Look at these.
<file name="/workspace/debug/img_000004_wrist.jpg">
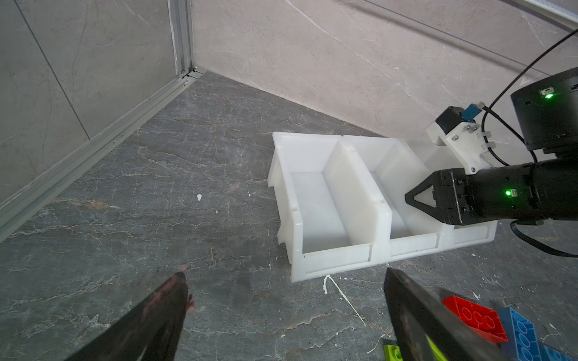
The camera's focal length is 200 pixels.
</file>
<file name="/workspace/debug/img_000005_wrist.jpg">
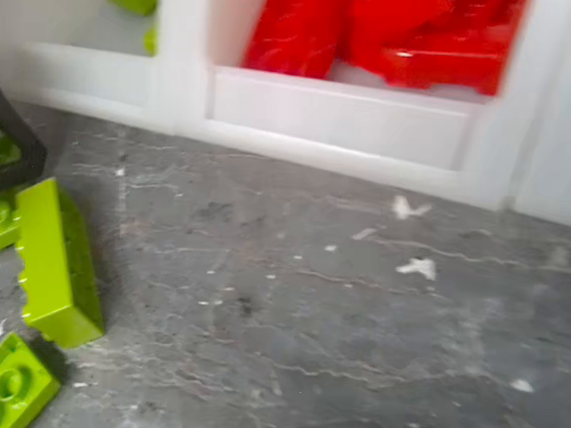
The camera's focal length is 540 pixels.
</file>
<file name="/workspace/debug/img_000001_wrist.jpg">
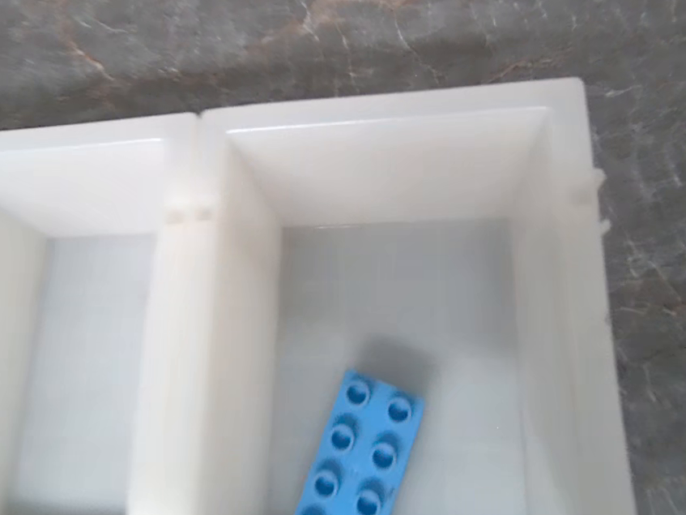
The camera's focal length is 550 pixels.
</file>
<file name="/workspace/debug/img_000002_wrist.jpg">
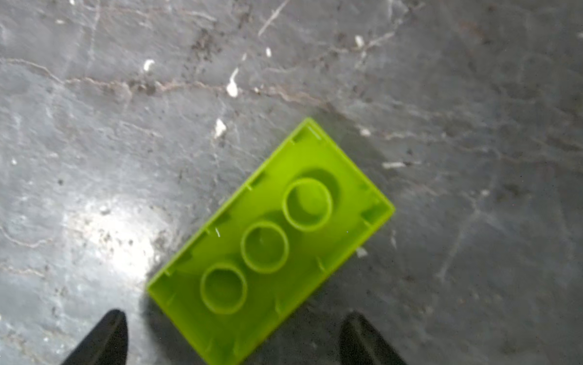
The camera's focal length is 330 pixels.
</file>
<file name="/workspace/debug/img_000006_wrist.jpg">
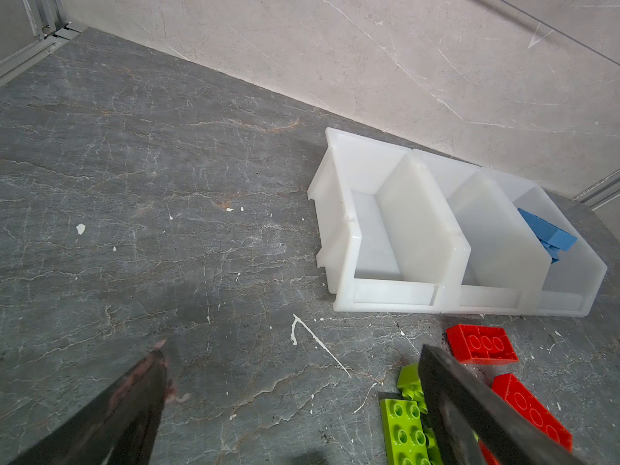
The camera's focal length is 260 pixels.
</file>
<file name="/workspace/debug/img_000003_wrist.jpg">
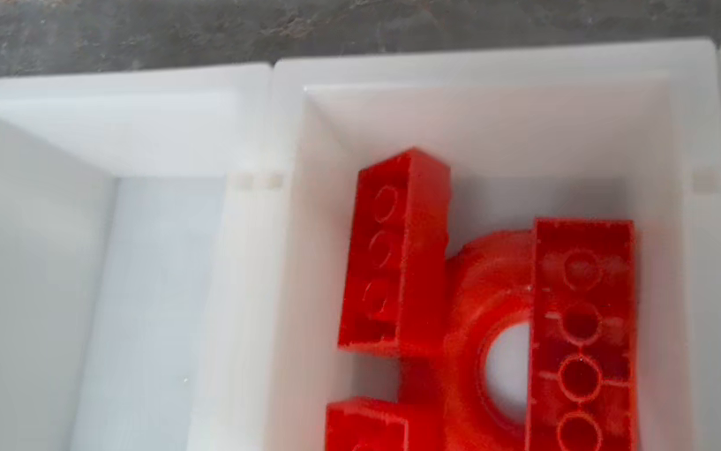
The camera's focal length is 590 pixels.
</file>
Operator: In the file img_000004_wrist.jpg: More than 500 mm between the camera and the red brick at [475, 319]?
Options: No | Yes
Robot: No
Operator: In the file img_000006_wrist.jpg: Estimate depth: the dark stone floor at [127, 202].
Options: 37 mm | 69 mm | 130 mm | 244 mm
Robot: 244 mm
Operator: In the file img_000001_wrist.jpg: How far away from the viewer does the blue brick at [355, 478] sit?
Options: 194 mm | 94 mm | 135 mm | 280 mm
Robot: 194 mm
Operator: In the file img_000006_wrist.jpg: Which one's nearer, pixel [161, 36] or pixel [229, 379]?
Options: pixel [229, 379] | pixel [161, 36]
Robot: pixel [229, 379]
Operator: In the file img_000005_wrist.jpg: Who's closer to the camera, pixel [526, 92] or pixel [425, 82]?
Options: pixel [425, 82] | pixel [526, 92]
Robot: pixel [526, 92]
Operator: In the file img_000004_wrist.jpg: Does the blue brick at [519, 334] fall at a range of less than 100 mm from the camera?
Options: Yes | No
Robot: No
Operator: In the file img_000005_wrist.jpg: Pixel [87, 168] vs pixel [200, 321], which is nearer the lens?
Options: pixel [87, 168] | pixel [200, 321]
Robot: pixel [200, 321]
